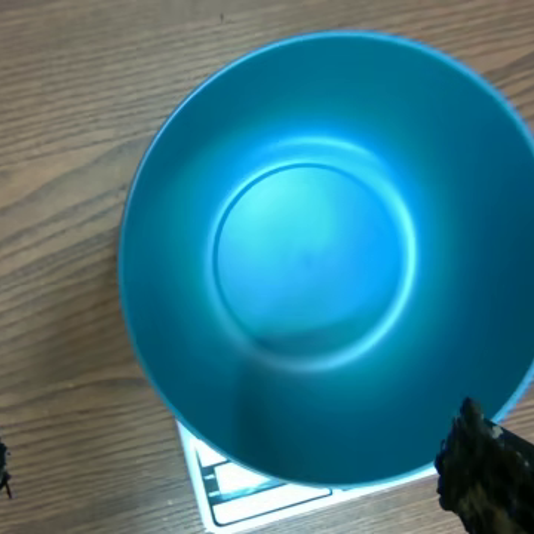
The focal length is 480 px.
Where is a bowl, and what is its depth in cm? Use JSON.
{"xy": [341, 239], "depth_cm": 24.1}
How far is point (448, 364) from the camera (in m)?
0.21
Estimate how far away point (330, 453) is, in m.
0.20
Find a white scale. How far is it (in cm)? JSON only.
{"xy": [246, 499], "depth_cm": 26.4}
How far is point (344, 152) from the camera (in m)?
0.23
